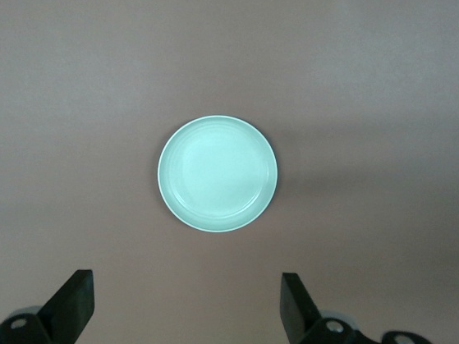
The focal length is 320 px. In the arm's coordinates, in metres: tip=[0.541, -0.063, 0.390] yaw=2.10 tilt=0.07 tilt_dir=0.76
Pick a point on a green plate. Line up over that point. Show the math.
Green plate: at (217, 167)
Going straight down, the gripper lands at: (198, 168)
Gap right in the image: about 0.032 m
Gap up in the image: about 0.002 m
Image right, in the arm's axes = (cos(yaw), sin(yaw)) = (cos(2.10), sin(2.10)) = (-0.505, 0.863)
Image up, in the arm's axes = (-sin(yaw), cos(yaw)) = (-0.863, -0.505)
Move = gap right * image right + gap up * image up = 0.032 * (-0.505, 0.863) + 0.002 * (-0.863, -0.505) = (-0.018, 0.027) m
Goal = tip + move = (0.541, -0.063) + (-0.018, 0.027) = (0.523, -0.036) m
Distance to move = sqrt((-0.018)^2 + 0.027^2) = 0.032 m
Already lined up (within 0.02 m)? 0.032 >= 0.02, so no
